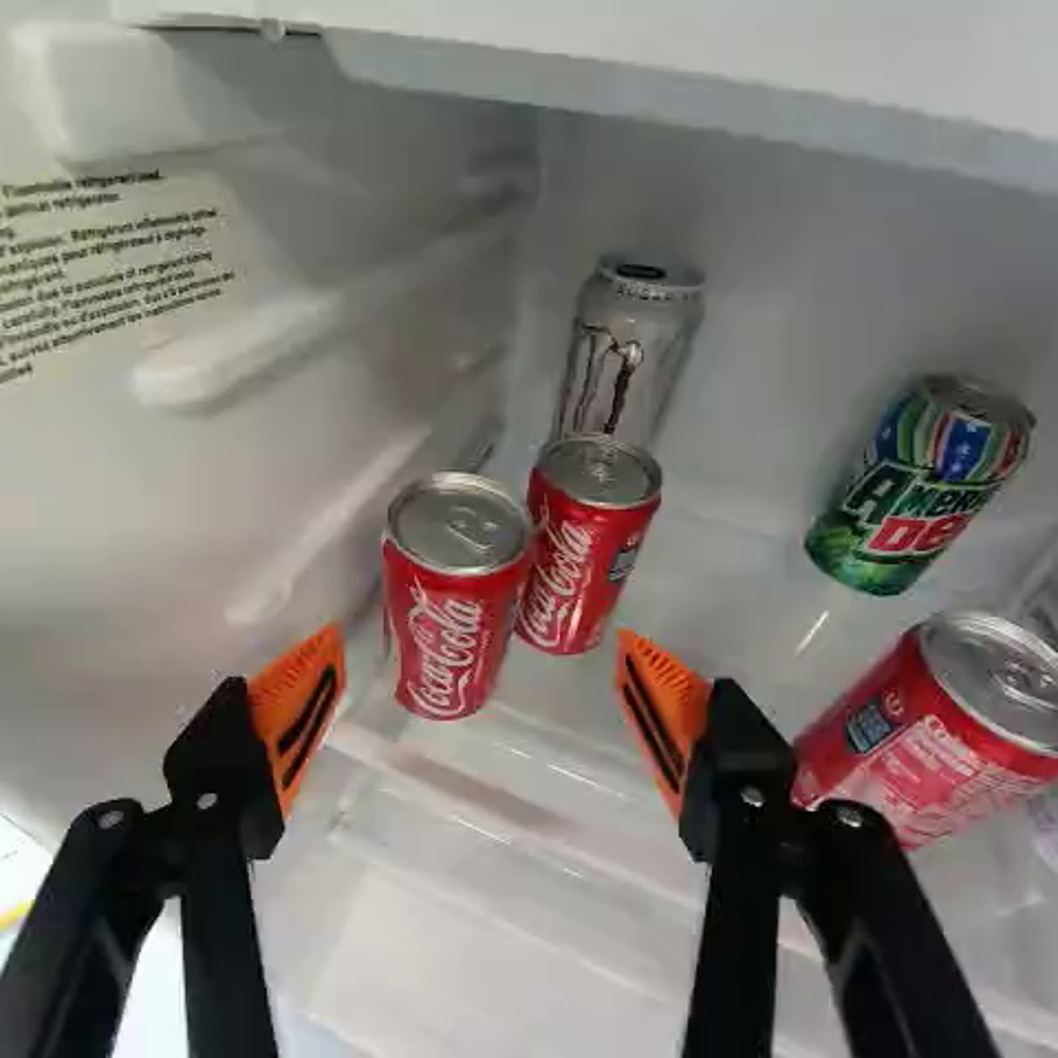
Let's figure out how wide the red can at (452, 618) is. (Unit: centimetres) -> 5.1 centimetres
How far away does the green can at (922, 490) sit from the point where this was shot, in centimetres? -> 27.8 centimetres
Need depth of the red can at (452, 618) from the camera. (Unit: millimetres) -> 191 millimetres
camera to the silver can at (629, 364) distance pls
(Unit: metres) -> 0.270 metres
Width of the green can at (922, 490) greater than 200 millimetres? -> No
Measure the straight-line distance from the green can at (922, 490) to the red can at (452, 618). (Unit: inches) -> 10.5 inches
